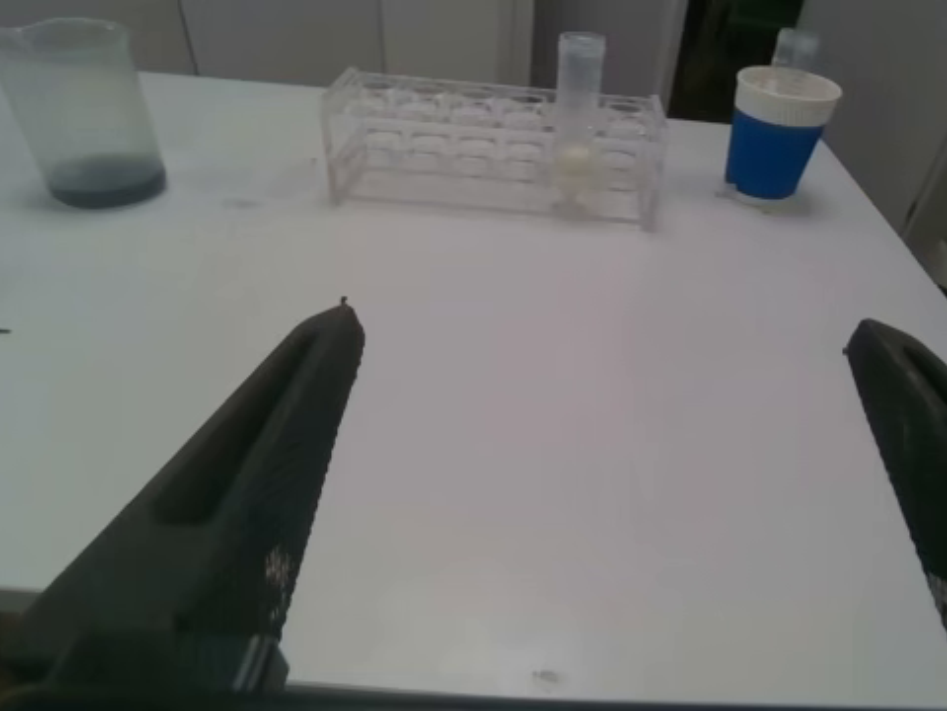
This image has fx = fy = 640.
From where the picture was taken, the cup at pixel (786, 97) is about 45.4 centimetres away.
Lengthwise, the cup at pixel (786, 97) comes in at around 9.9 centimetres.
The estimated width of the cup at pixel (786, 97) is 6.3 centimetres.
